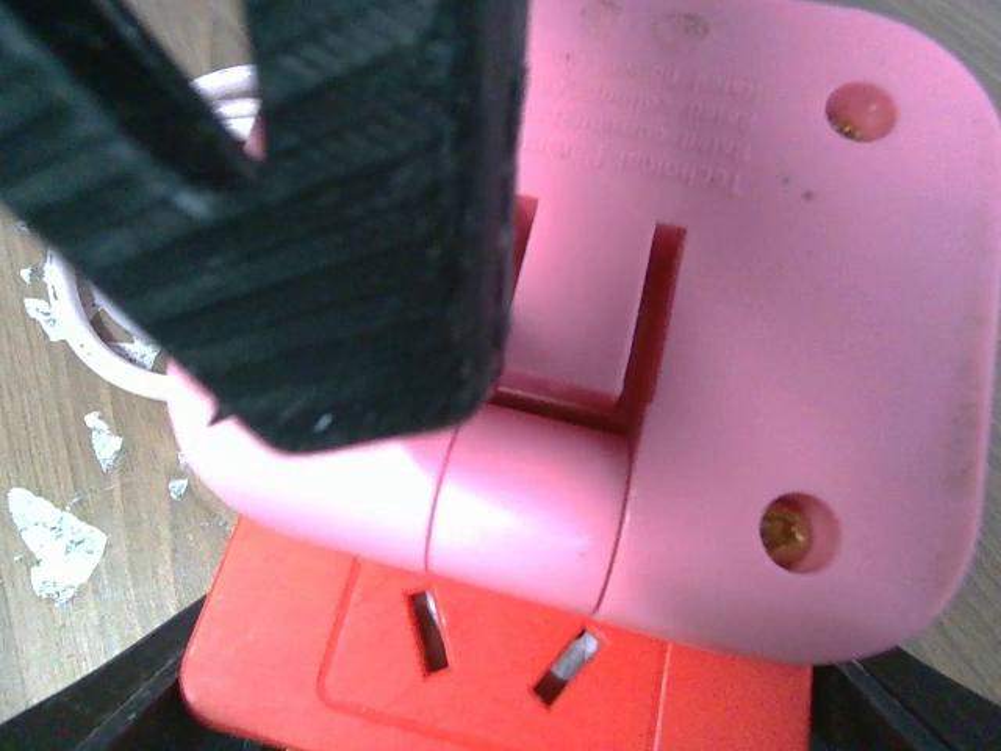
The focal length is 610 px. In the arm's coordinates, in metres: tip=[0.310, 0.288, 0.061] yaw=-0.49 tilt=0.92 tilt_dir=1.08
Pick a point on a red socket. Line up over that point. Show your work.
Red socket: pixel (471, 659)
Spot straight below the gripper: (506, 588)
Offset right in the picture ≈ -0.004 m
Offset up in the picture ≈ -0.012 m
Picture right, in the arm's axes = (cos(yaw), sin(yaw)) = (cos(-0.49), sin(-0.49)) = (0.882, -0.471)
Picture up, in the arm's axes = (-sin(yaw), cos(yaw)) = (0.471, 0.882)
Move = offset right * picture right + offset up * picture up = -0.004 * (0.882, -0.471) + (-0.012) * (0.471, 0.882) = (-0.009, -0.009) m
Target = tip + move = (0.310, 0.288) + (-0.009, -0.009) = (0.301, 0.279) m
Length of the move = sqrt((-0.009)^2 + (-0.009)^2) = 0.013 m
Lined up already (within 0.02 m)? 0.013 < 0.02, so yes
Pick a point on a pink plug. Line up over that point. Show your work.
Pink plug: pixel (751, 282)
Spot straight below the gripper: (506, 588)
Offset right in the picture ≈ 0.019 m
Offset up in the picture ≈ 0.015 m
Picture right, in the arm's axes = (cos(yaw), sin(yaw)) = (cos(-0.49), sin(-0.49)) = (0.882, -0.471)
Picture up, in the arm's axes = (-sin(yaw), cos(yaw)) = (0.471, 0.882)
Move = offset right * picture right + offset up * picture up = 0.019 * (0.882, -0.471) + 0.015 * (0.471, 0.882) = (0.024, 0.004) m
Target = tip + move = (0.310, 0.288) + (0.024, 0.004) = (0.334, 0.292) m
Length of the move = sqrt(0.024^2 + 0.004^2) = 0.024 m
Lined up already (within 0.02 m)? 0.024 >= 0.02, so no
